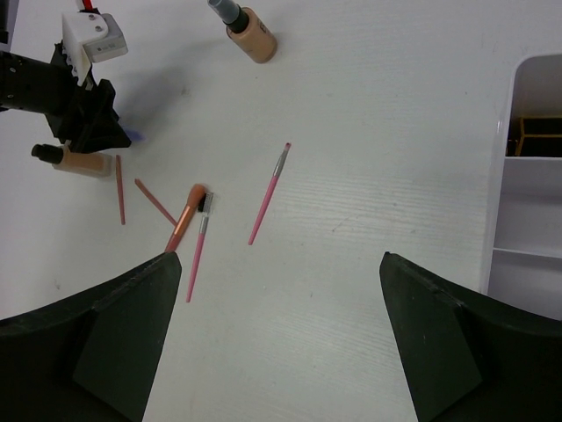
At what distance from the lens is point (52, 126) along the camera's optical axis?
16.44 inches

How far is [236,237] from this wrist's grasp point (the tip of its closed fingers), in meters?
0.248

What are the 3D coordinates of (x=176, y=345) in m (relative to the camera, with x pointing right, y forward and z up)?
(-0.121, 0.413, -0.164)

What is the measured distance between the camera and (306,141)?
0.367m

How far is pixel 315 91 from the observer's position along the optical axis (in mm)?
369

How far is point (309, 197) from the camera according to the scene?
35.8 centimetres

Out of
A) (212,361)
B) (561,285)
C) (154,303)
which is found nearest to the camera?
(154,303)

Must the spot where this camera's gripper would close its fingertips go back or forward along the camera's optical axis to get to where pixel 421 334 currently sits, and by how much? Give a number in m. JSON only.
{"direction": "back", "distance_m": 0.046}

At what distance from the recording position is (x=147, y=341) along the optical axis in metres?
0.114

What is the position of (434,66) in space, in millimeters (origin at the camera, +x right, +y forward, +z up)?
(145, 317, 132)

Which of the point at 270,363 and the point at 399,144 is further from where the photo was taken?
the point at 270,363

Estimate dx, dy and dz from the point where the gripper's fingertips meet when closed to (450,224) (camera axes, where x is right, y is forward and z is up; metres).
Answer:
(0.149, 0.148, 0.008)

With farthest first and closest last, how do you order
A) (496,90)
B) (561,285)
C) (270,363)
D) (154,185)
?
(154,185)
(270,363)
(496,90)
(561,285)

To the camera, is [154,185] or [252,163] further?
[154,185]

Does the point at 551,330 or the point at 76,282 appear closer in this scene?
the point at 551,330

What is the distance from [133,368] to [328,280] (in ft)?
0.837

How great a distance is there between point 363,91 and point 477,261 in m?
0.189

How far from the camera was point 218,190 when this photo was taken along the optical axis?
0.411 meters

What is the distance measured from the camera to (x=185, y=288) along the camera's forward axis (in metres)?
0.417

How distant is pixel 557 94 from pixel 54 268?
0.632 metres

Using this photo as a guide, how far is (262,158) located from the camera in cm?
38.9

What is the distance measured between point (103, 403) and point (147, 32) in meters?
0.534

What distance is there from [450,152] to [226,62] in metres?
0.280

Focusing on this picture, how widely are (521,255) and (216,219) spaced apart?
0.300 m

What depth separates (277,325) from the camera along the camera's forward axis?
1.176 ft

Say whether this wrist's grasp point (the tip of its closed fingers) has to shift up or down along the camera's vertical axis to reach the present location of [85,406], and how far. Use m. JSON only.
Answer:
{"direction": "down", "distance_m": 0.025}

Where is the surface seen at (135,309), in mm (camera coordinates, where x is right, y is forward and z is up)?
(-44, 105, -31)
